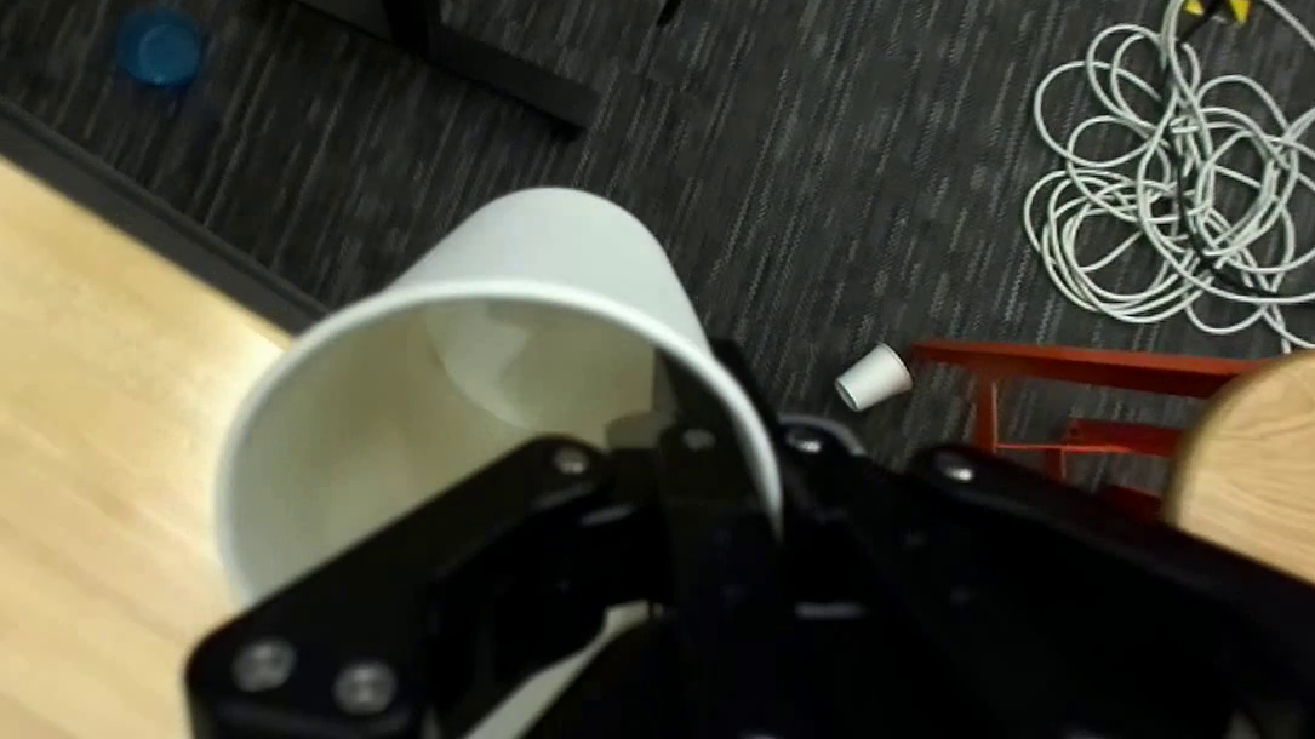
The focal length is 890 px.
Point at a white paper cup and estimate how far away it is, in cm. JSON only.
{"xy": [874, 379], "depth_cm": 137.3}
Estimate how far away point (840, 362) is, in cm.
145.9
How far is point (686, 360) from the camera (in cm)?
12.5
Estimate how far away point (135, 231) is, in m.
1.343
